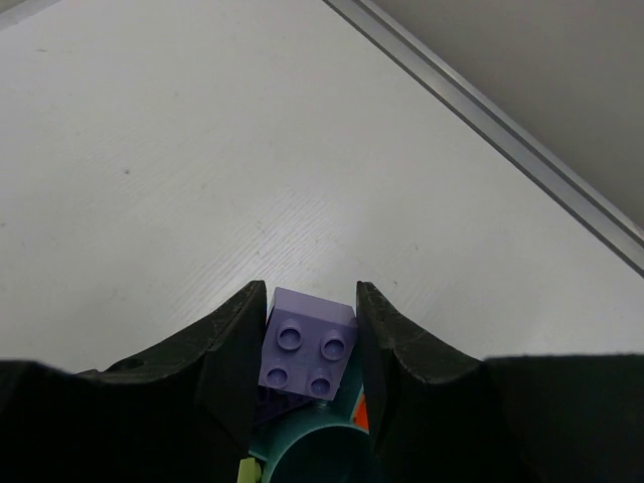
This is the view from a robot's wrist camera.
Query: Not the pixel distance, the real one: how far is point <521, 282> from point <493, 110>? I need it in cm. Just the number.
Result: 19.3
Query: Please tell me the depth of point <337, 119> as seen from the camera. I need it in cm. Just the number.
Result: 36.3
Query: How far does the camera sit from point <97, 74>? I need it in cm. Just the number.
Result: 33.4
